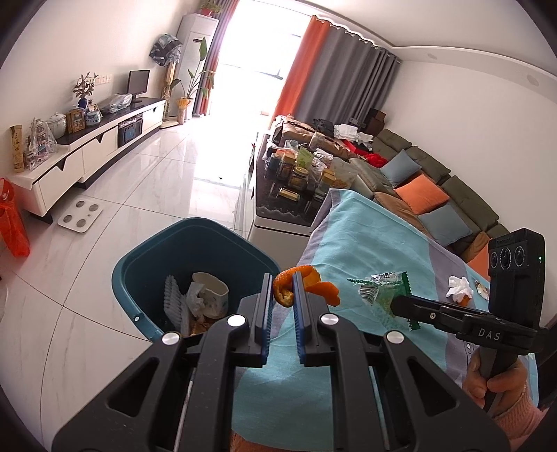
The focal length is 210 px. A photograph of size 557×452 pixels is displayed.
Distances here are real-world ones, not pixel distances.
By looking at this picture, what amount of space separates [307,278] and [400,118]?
3.433 metres

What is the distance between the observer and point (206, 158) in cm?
198.2

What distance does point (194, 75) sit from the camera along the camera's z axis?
7.591 feet

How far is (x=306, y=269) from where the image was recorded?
12.6cm

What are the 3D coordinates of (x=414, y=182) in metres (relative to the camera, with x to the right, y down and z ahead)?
(1.270, -0.393, 1.752)

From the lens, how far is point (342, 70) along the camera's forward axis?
8.826ft

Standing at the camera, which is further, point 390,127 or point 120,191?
point 390,127

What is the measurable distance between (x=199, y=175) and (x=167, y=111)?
161.6cm

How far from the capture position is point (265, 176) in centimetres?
113.8

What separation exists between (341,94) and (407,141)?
4.800 ft

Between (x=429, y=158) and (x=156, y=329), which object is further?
(x=429, y=158)

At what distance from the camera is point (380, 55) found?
246.6 centimetres

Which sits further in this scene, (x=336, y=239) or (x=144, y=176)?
(x=144, y=176)

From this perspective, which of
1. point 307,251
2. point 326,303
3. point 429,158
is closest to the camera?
point 326,303

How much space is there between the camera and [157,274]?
0.275 m

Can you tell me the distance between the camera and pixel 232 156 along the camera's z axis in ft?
7.216

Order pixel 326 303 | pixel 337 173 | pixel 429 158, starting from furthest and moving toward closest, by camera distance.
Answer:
1. pixel 429 158
2. pixel 337 173
3. pixel 326 303

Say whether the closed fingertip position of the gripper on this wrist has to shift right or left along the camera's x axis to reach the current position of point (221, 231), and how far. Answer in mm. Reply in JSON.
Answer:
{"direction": "left", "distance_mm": 91}

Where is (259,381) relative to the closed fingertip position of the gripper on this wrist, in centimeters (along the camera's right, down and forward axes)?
(-1.8, 9.3, 0.7)

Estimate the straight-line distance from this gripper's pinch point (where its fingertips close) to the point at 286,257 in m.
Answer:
0.793

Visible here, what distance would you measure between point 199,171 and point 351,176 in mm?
1290

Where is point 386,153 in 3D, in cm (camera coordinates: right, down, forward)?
(131.4, -87.5, 235.4)

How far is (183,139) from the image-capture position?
220.0 cm

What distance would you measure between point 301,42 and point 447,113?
7.692 ft

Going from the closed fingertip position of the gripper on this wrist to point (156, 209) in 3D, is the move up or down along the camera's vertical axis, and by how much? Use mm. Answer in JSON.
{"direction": "up", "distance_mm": 129}

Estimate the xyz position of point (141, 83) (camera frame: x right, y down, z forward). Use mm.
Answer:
(-1620, -1617, 1655)

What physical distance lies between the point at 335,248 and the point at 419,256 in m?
0.222
